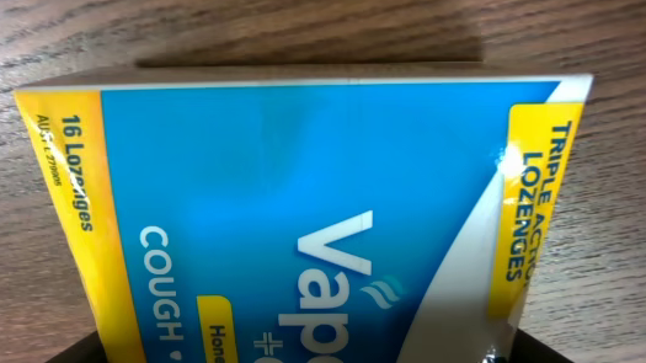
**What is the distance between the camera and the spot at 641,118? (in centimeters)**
roughly 9.0 centimeters

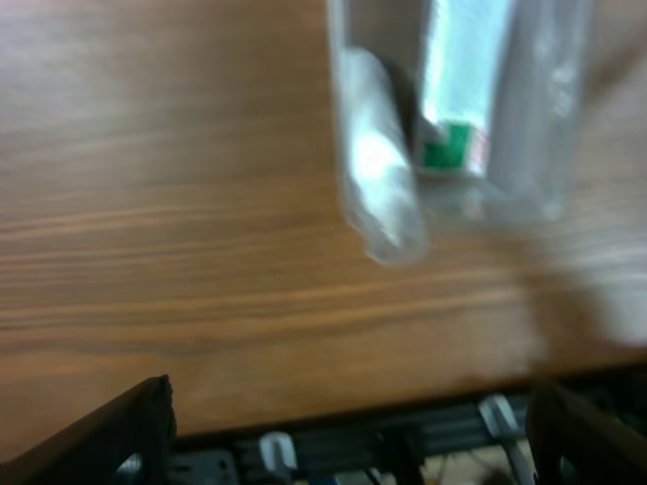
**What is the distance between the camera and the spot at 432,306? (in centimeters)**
roughly 38.2 centimeters

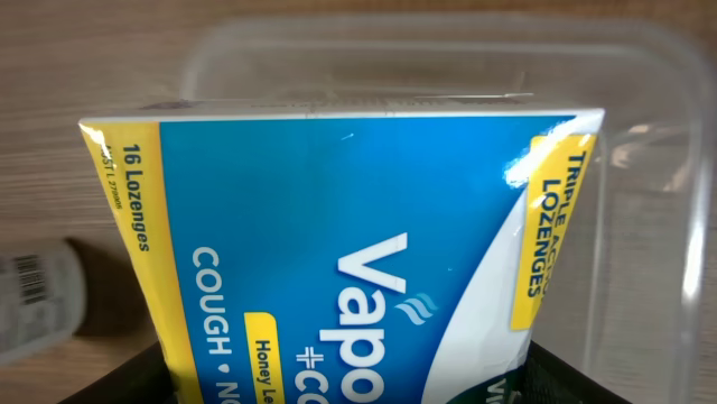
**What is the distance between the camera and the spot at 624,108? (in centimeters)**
roughly 17.5 centimeters

